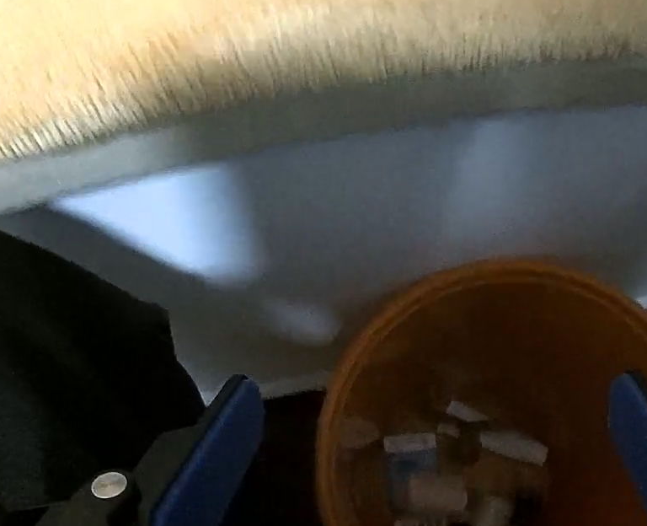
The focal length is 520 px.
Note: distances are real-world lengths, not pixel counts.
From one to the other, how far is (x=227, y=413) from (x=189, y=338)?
0.236m

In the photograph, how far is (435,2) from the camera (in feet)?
0.337

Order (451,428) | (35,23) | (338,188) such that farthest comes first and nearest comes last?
(451,428)
(338,188)
(35,23)

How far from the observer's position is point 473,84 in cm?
12.9

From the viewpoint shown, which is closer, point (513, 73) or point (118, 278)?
point (513, 73)

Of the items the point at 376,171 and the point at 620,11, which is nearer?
the point at 620,11

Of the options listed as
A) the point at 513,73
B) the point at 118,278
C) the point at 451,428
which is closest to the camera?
the point at 513,73

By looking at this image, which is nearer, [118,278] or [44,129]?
[44,129]

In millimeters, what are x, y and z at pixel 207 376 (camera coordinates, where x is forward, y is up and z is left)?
(399, -88, 94)

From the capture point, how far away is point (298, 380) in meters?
0.439

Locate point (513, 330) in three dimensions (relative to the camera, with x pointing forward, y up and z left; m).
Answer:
(0.362, -0.051, -0.139)

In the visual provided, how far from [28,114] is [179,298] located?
0.175 meters

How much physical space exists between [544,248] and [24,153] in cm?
27.1

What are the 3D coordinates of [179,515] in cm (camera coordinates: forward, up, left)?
(7.7, -4.1, 2.6)

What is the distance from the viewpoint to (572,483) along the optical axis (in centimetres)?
40.4

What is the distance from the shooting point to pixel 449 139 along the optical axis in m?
0.184

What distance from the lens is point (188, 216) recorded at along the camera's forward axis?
206 mm

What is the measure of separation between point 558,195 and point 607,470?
25.7 centimetres

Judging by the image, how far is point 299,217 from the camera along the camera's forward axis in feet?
0.721

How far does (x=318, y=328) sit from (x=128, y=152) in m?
0.227

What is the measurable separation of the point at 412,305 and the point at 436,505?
0.254m

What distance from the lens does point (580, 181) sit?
0.223 meters

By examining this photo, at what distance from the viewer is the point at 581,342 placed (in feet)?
1.077
